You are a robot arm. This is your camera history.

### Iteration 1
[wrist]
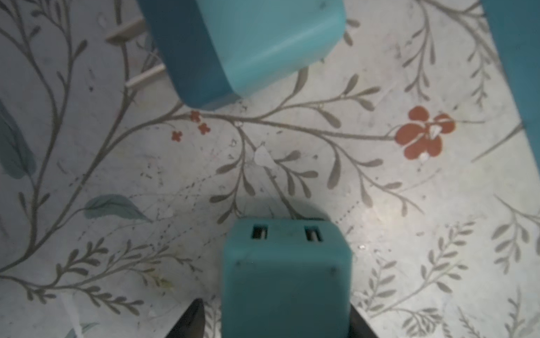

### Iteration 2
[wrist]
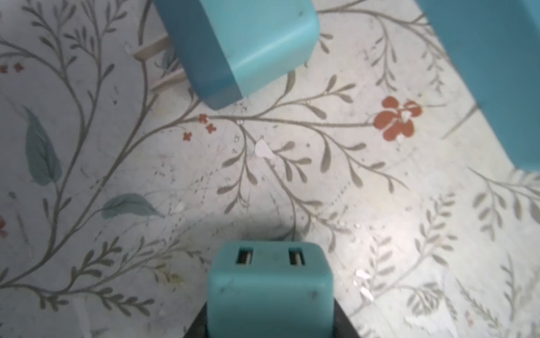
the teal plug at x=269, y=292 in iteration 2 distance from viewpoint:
0.069m
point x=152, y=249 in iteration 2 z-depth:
0.104m
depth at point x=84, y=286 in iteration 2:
0.105m
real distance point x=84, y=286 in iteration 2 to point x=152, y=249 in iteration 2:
0.036m
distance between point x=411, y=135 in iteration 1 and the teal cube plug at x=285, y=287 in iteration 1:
0.065m
